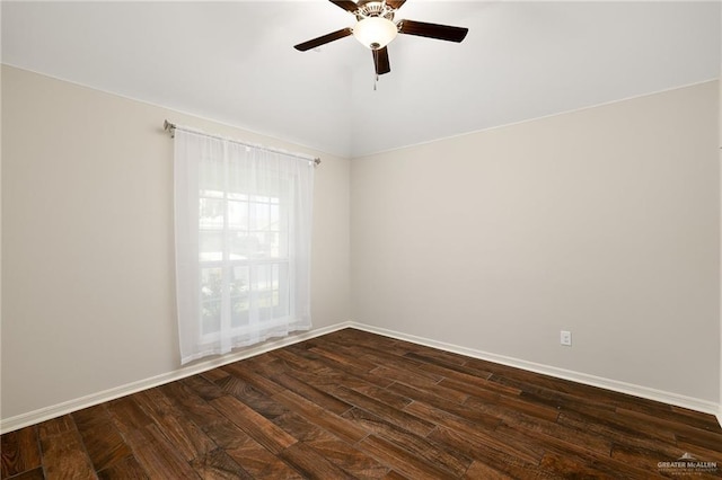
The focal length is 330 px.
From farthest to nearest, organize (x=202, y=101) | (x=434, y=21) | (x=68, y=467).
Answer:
(x=202, y=101), (x=434, y=21), (x=68, y=467)

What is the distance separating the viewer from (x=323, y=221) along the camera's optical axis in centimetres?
430

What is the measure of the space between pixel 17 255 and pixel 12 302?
0.31 meters

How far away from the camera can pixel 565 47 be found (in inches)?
96.3

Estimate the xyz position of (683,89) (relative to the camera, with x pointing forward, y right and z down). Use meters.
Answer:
(2.46, 2.38, -1.11)

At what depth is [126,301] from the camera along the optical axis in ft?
8.72

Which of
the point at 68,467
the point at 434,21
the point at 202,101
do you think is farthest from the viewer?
the point at 202,101

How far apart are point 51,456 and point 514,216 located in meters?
3.79

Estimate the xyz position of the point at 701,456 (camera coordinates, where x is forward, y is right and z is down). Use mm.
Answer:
(1872, 1918, 1225)

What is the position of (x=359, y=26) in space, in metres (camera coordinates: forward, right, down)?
(1.84, -0.01, -1.18)

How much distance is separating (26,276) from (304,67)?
2599 mm

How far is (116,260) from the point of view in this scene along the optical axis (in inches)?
103

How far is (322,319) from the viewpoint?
168 inches

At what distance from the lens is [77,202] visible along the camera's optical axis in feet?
7.92

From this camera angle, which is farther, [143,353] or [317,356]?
[317,356]

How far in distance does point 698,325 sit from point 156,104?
14.9 ft

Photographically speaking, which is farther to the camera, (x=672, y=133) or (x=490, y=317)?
(x=490, y=317)

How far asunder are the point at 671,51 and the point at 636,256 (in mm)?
1465

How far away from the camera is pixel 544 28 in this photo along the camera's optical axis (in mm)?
2352

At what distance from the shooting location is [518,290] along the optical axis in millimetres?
3184

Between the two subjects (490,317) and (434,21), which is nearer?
(434,21)

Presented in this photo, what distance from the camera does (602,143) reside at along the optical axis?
2.75 m

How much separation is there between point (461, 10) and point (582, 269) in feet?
7.46
